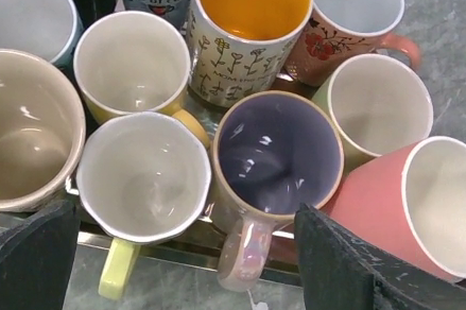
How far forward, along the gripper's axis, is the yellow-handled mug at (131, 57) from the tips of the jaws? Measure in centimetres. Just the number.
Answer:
19.4
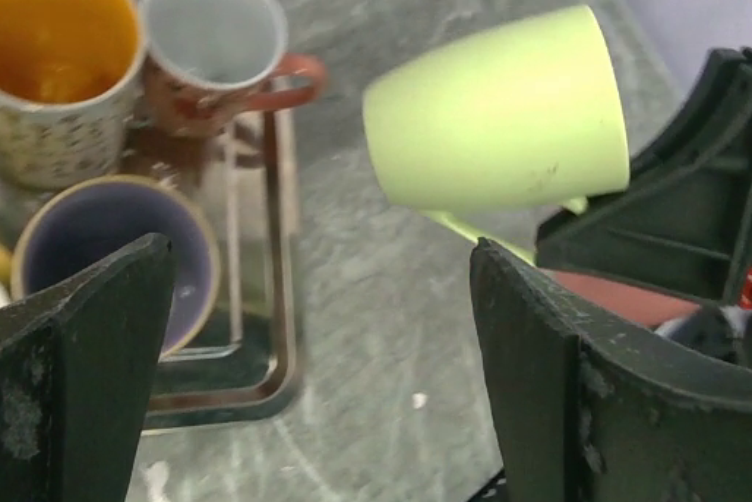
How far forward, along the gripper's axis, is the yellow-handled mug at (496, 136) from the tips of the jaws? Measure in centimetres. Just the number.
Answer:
9.2
